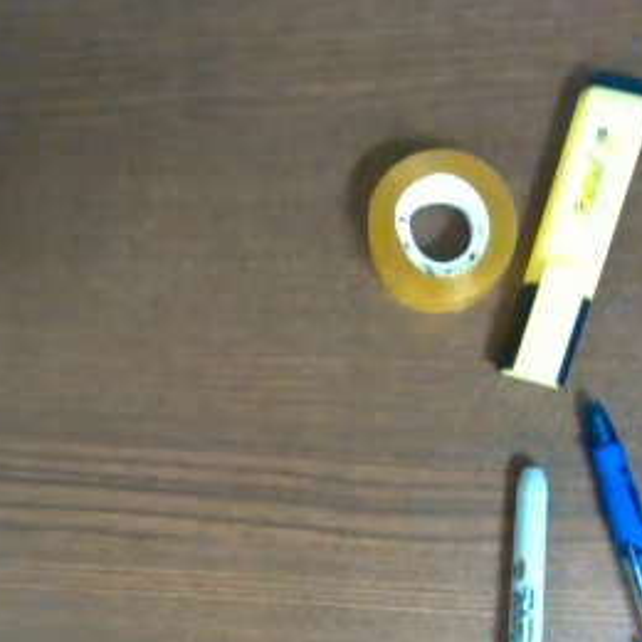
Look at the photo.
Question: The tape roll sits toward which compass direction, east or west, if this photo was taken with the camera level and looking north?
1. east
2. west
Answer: 1. east

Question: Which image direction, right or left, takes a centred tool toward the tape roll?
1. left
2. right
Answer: 2. right

